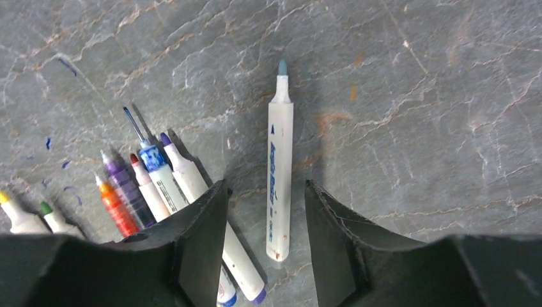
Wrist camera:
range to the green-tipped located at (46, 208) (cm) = 15
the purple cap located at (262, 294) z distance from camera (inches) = 7
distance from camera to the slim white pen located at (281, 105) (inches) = 5
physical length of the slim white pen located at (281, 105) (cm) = 11
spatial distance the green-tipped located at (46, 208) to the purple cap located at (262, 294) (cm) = 13
